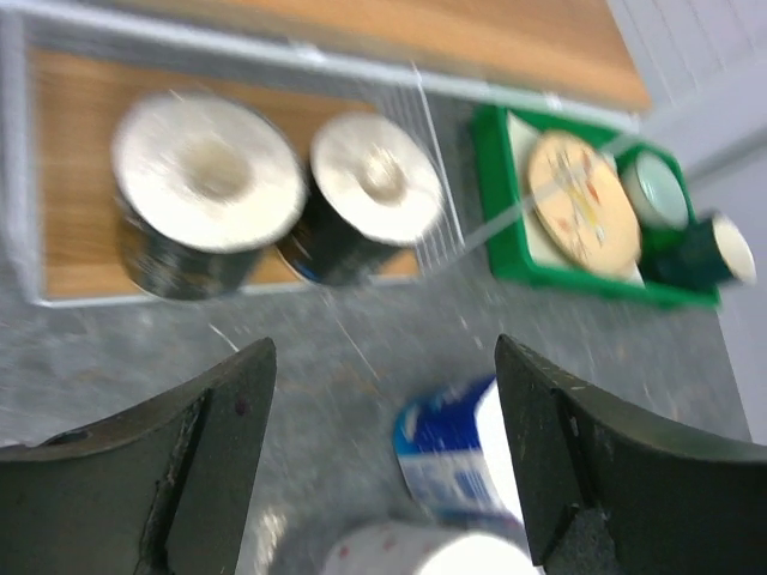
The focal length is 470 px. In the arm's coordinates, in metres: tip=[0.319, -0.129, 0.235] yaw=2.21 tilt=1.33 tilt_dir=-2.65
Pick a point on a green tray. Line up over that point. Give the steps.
Green tray: pixel (512, 262)
Where the gripper would land: (232, 428)
Offset right in the picture ≈ 0.249 m
Offset up in the picture ≈ 0.172 m
Picture right, in the arm's axes = (cos(yaw), sin(yaw)) = (cos(2.21), sin(2.21)) = (-0.597, 0.803)
Picture up, in the arm's axes = (-sin(yaw), cos(yaw)) = (-0.803, -0.597)
Move = offset right × picture right + offset up × picture up = 0.249 × (-0.597, 0.803) + 0.172 × (-0.803, -0.597) = (-0.287, 0.097) m
New position = tip + move = (0.319, -0.129) + (-0.287, 0.097) = (0.032, -0.032) m
Distance to move = √((-0.287)² + 0.097²) = 0.303 m
Lined up before moving (within 0.02 m)? 0.303 ≥ 0.02, so no
